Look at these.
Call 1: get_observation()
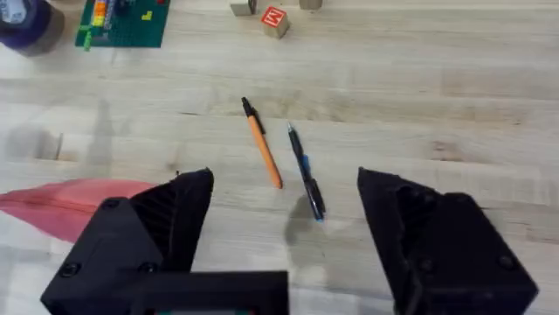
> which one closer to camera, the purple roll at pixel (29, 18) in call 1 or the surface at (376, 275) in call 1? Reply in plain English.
Looks like the surface at (376, 275) in call 1.
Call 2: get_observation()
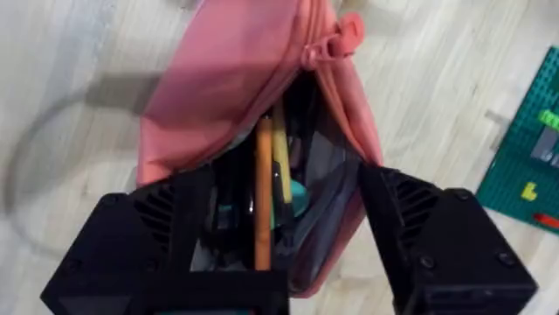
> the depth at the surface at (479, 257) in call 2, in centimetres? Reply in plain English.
10.8 cm, roughly.
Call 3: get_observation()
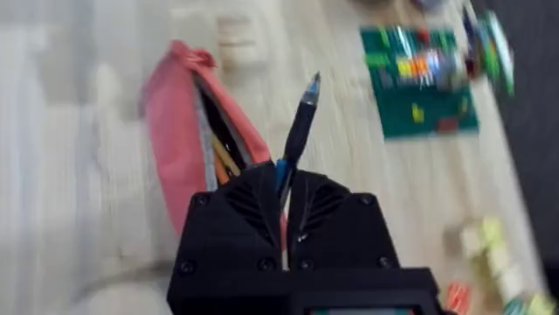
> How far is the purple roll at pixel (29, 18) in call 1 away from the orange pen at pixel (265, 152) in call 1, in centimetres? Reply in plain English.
I'd say 44.7 cm.
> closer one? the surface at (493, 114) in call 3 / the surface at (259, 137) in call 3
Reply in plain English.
Going with the surface at (259, 137) in call 3.
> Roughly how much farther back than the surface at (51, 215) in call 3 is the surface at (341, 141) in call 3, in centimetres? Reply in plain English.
I'd say 9.9 cm.
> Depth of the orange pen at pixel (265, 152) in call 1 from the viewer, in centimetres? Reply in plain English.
45.1 cm from the camera.
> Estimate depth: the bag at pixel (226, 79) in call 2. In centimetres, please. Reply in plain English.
Estimated at 19.6 cm.
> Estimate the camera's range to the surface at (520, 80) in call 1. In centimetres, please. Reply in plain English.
It's 42.7 cm away.
